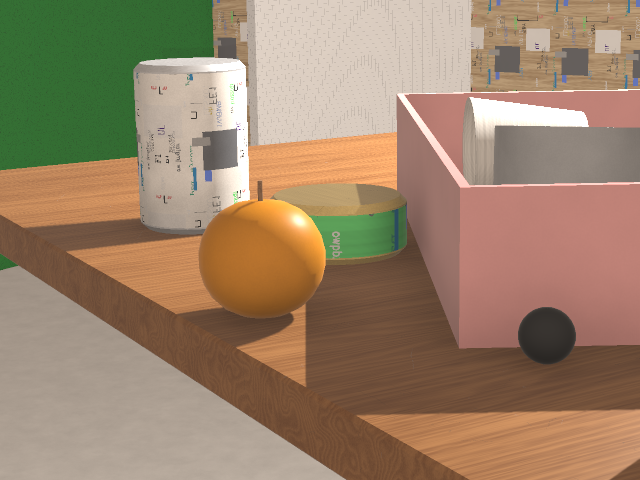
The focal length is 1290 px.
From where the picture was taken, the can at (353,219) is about 74.5 centimeters away.
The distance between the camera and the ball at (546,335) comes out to 55.3 centimeters.
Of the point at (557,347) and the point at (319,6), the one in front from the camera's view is the point at (557,347).
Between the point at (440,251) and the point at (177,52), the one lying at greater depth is the point at (177,52).
